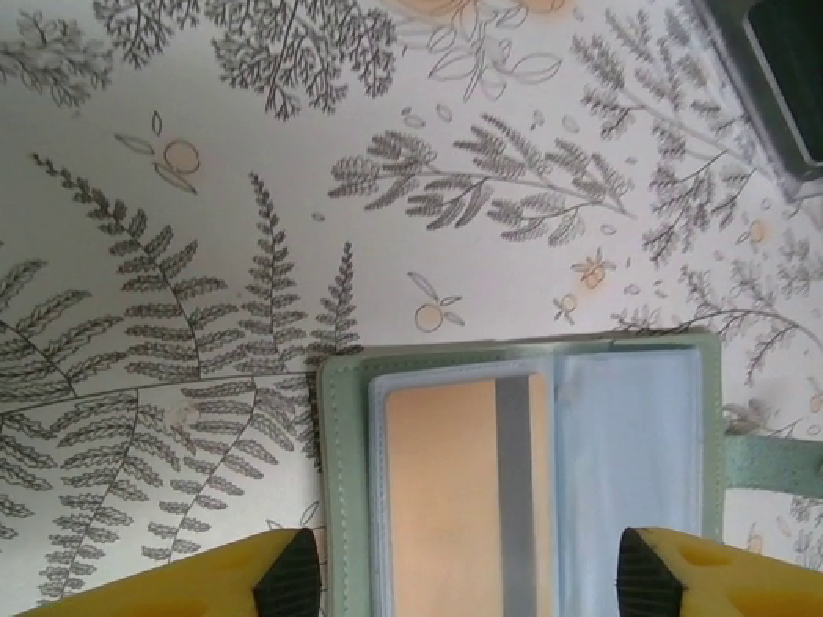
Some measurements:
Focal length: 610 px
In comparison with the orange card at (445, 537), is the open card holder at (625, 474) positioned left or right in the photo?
right
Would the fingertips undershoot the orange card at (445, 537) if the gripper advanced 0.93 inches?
yes
